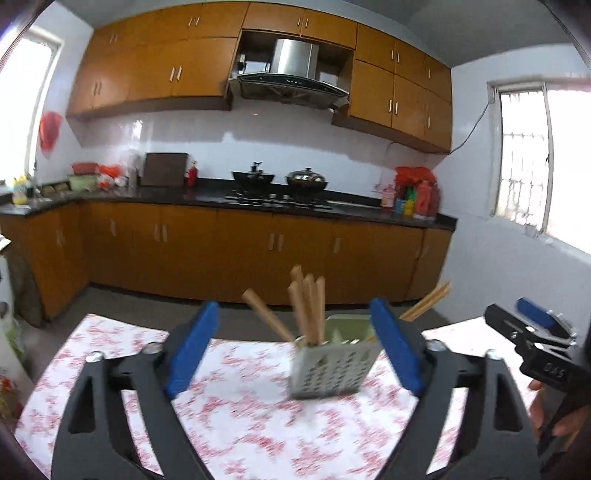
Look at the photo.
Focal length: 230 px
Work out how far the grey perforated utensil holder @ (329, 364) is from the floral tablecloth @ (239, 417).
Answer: 0.6 feet
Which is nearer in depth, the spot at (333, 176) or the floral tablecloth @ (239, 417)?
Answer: the floral tablecloth @ (239, 417)
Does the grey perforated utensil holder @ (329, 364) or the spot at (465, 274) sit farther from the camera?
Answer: the spot at (465, 274)
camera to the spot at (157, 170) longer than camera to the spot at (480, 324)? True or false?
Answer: true
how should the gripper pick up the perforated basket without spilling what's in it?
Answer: Grip the sides, keep it upright
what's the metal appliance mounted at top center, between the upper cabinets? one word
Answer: Hood
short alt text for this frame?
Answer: Gripper view of a home kitchen
